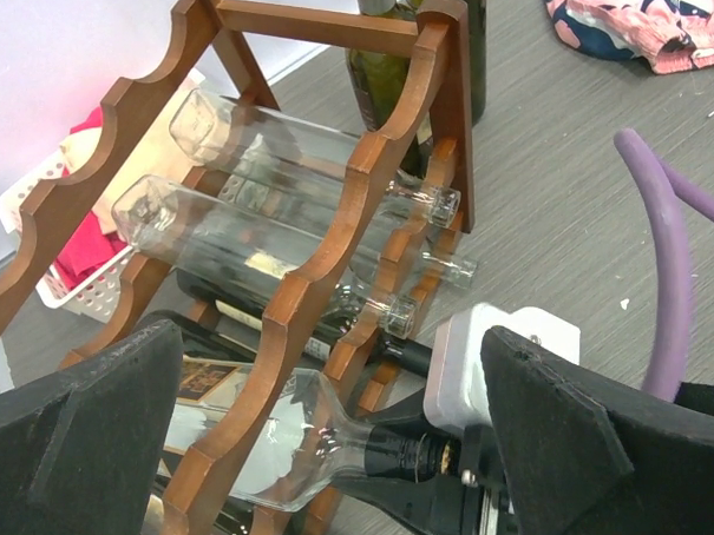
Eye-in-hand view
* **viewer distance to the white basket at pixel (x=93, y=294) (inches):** 21.0
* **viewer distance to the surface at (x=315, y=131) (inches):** 16.6
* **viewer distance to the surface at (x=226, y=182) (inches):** 18.0
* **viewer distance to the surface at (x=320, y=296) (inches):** 10.8
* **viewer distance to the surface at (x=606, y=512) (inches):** 3.2
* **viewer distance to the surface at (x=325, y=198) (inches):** 16.6
